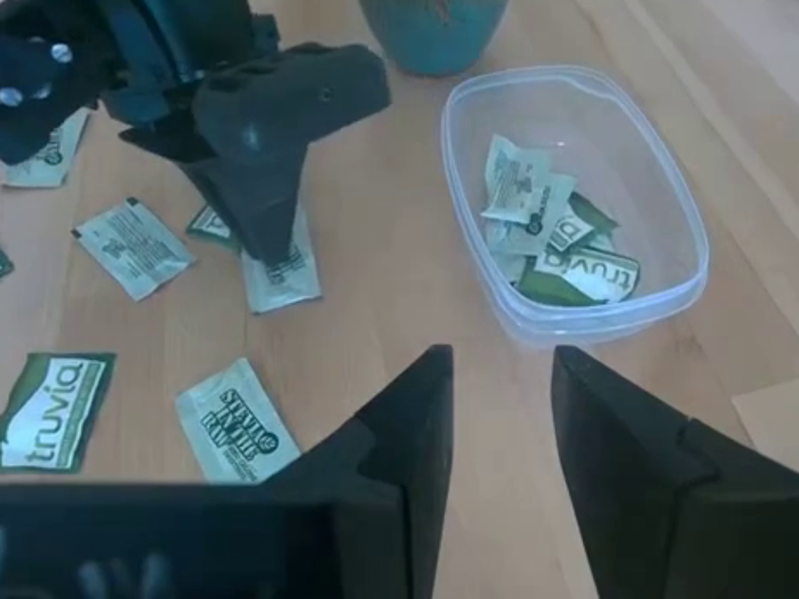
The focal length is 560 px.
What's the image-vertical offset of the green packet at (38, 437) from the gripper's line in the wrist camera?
80 mm down
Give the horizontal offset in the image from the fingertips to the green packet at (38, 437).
178 mm to the left
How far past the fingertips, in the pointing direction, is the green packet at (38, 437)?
93 mm
